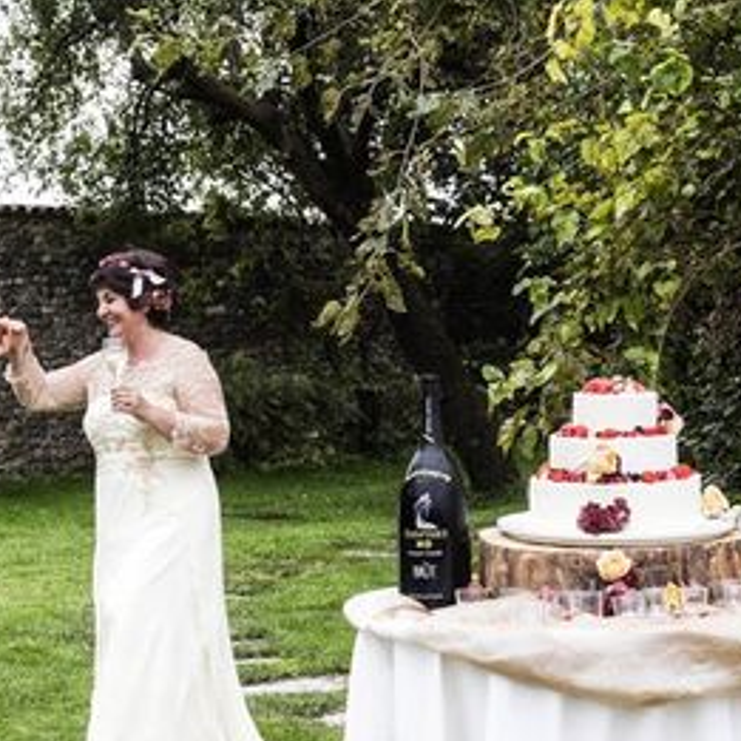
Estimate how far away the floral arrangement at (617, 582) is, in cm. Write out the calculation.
Opposite edges: (612, 549), (616, 615)
Physical span ~ 16.3 cm
Span in pixels = sqrt((616 - 612)**2 + (615 - 549)**2) = 66 px
Focal length ~ 1670 px
Distance from the camera = focal length * physical span / span in pixels = 1670 * 16.3 / 66 = 412.4 cm
